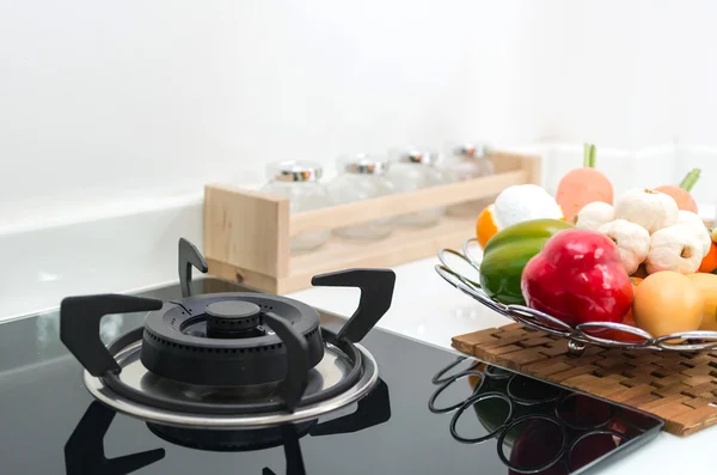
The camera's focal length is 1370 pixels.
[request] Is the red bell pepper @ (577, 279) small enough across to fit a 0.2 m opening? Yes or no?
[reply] Yes
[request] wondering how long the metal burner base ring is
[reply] 0.204 m
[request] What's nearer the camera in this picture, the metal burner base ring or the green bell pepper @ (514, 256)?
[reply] The metal burner base ring
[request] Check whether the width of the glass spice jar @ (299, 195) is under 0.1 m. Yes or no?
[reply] Yes
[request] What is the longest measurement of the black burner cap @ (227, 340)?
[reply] 0.134 m
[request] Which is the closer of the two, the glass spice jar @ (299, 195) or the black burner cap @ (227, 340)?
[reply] The black burner cap
